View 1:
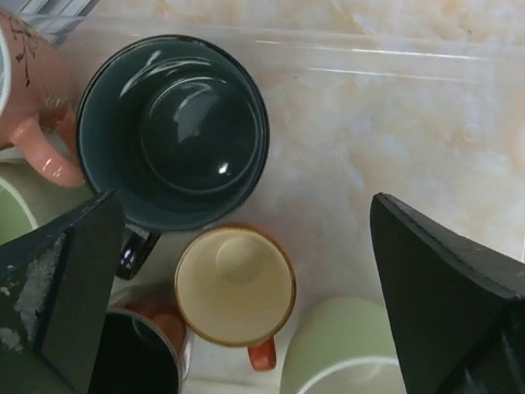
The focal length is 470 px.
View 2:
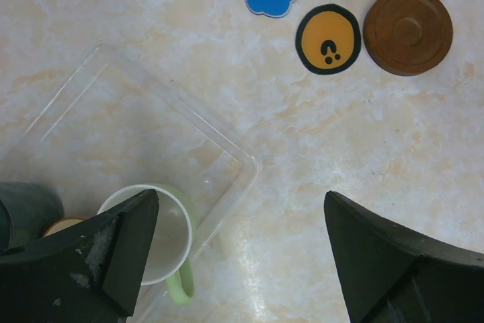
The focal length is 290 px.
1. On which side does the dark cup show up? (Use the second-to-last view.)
left
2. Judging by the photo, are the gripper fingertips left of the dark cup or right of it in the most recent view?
right
